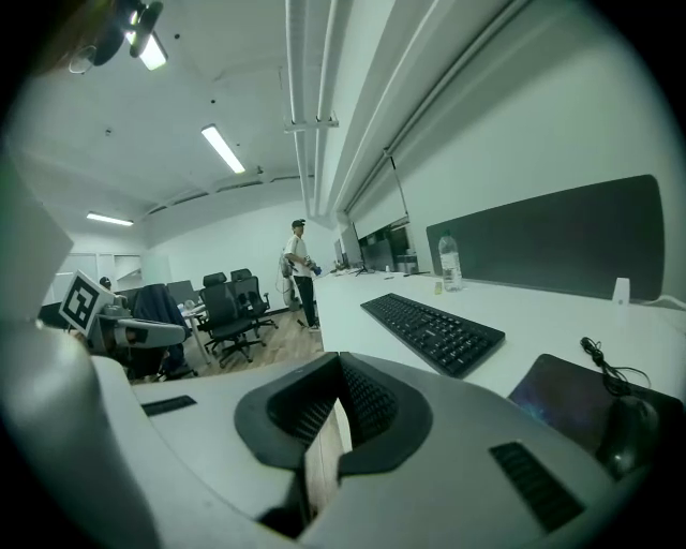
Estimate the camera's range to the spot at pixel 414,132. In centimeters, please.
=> 85.9
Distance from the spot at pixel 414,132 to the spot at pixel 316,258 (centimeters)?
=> 313.9
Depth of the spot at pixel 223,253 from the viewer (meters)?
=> 3.333
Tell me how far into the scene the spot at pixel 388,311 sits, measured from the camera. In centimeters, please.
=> 45.9
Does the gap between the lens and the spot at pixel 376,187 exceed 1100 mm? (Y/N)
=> Y
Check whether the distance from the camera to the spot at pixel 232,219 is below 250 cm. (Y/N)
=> N
